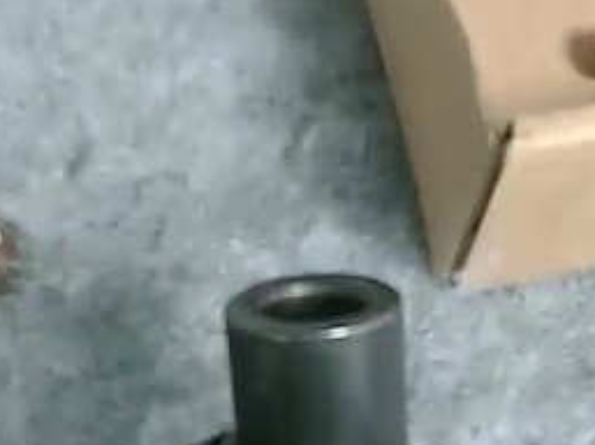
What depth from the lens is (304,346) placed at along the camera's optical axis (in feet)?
0.34

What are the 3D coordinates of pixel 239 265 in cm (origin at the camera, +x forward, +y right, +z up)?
(17.1, -0.9, -0.7)

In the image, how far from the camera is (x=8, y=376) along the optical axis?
0.528 ft

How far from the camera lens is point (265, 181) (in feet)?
0.59

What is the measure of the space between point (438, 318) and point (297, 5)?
0.07m

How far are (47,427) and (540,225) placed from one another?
79 mm

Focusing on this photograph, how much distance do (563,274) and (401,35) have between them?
0.05 m

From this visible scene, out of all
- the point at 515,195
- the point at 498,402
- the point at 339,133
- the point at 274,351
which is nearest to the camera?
the point at 274,351

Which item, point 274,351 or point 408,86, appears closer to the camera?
point 274,351

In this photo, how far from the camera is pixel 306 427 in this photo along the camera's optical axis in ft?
0.34

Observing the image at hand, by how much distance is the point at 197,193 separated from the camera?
6.97 inches

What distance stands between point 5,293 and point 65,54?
0.151 feet

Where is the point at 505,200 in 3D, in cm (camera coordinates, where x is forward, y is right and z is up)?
(13.9, 2.8, 0.3)

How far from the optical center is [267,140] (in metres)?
0.18

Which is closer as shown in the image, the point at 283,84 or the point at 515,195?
the point at 515,195

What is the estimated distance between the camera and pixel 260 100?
0.613ft

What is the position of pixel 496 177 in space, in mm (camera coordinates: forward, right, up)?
(133, 26, 6)

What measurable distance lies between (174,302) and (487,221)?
0.05 meters

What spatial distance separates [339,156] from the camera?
18.3 cm

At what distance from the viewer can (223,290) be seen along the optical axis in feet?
0.55

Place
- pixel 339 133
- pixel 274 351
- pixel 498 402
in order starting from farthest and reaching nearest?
1. pixel 339 133
2. pixel 498 402
3. pixel 274 351

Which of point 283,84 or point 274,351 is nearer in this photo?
point 274,351

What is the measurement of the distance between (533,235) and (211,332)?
2.06 inches
